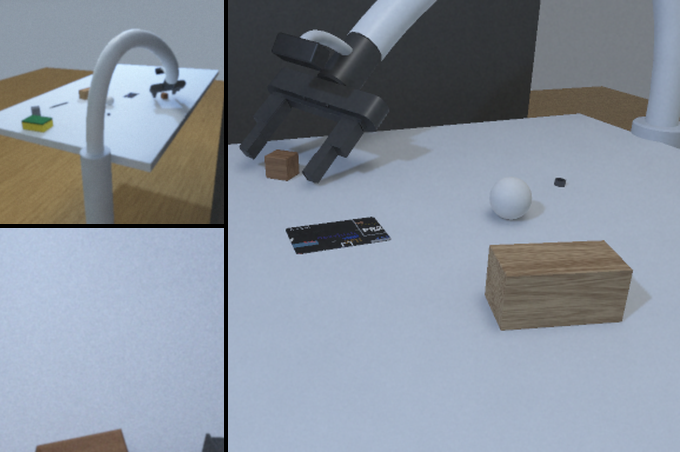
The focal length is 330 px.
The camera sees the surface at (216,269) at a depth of 19.0 cm.
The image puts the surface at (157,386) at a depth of 14.5 cm.
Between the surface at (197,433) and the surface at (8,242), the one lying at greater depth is the surface at (8,242).
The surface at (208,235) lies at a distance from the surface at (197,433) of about 12.0 cm.
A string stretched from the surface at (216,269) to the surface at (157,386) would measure 8.2 cm.
